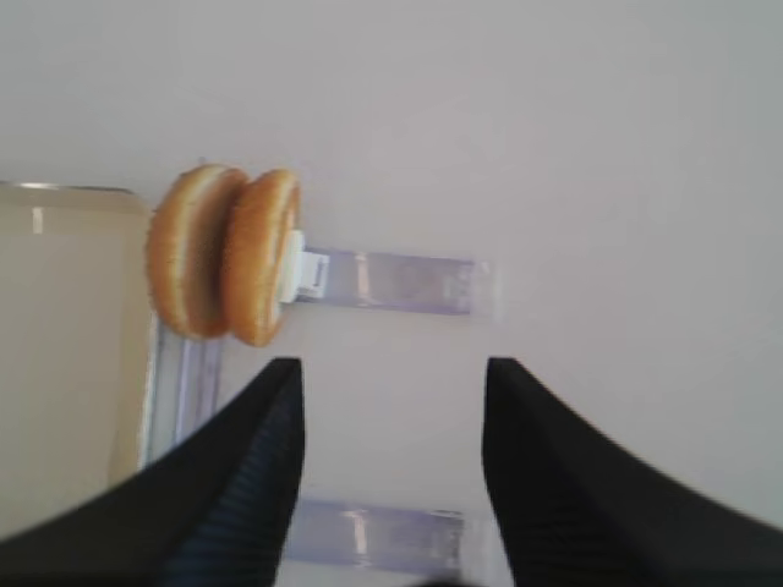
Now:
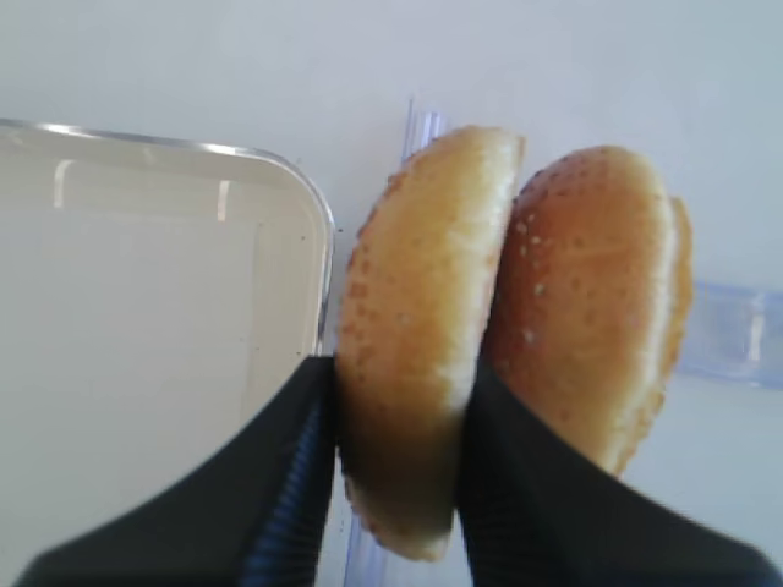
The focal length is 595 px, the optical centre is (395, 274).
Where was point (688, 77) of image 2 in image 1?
[366, 140]
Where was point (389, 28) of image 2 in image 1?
[205, 120]
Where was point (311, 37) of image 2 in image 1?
[160, 127]
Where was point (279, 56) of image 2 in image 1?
[142, 138]
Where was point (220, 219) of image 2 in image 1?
[106, 232]
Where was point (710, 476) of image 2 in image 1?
[401, 368]
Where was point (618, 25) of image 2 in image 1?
[327, 114]
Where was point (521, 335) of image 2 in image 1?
[226, 253]
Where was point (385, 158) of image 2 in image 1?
hidden
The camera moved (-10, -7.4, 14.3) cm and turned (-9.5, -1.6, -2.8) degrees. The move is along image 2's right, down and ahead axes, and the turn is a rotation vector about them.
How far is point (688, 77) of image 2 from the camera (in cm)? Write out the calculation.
In image 1: (366, 140)
Lens distortion: small
Without the rotation = (366, 140) rotated by (9.5, 1.6, 2.8) degrees = (391, 31)
Parallax in x = 391 - 688 = -297 px
Pixels from centre = 391 - 395 = -4 px
Depth = (focal length * move right - pixels from centre * move ahead) / parallax = (595 * (-10) - (-4) * 14.3) / (-297) = (-5950 - (-57.2)) / (-297) = -5892.8 / (-297) = 19.8 cm
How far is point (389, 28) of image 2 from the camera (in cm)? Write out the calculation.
In image 1: (205, 120)
Lens distortion: small
Without the rotation = (205, 120) rotated by (9.5, 1.6, 2.8) degrees = (223, 1)
Parallax in x = 223 - 389 = -166 px
Pixels from centre = 223 - 395 = -172 px
Depth = (focal length * move right - pixels from centre * move ahead) / parallax = (595 * (-10) - (-172) * 14.3) / (-166) = (-5950 - (-2459.6)) / (-166) = -3490.4 / (-166) = 21.0 cm
